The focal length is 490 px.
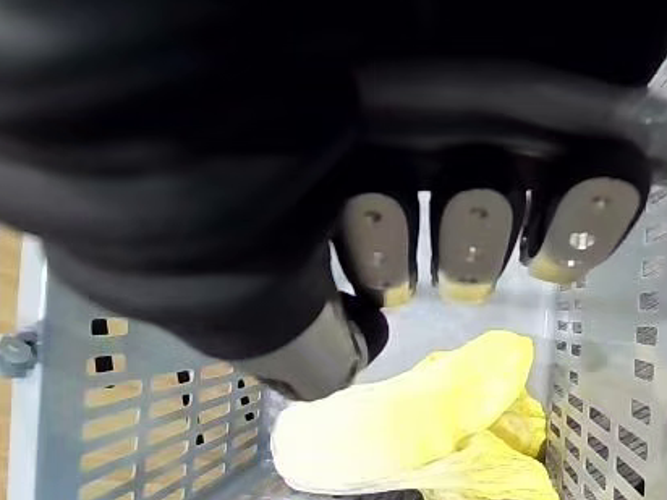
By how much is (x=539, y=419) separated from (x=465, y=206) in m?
0.299

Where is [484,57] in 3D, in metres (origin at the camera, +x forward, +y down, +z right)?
(0.060, -0.023, 0.018)

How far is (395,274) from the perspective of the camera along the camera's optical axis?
93 millimetres

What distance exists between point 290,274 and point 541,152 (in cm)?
4.0

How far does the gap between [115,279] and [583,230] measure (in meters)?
0.069

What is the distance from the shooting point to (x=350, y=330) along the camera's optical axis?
9.5cm

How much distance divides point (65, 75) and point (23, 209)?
0.060 feet

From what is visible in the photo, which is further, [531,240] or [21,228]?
[531,240]

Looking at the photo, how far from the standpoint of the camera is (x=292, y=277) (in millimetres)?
70

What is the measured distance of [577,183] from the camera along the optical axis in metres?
0.069

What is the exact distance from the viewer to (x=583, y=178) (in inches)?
2.69

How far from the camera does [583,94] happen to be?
63 mm

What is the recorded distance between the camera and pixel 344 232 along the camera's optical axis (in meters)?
0.083

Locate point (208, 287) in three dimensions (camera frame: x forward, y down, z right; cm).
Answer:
(6.6, 0.5, -1.6)

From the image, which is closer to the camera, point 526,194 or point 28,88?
point 28,88

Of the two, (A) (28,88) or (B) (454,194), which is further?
(B) (454,194)

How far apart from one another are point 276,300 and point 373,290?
31 millimetres

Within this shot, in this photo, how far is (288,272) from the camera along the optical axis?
2.72 inches

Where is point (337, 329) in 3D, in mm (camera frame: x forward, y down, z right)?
(89, 15, 1)

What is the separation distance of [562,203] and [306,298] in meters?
0.042

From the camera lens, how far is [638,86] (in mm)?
64
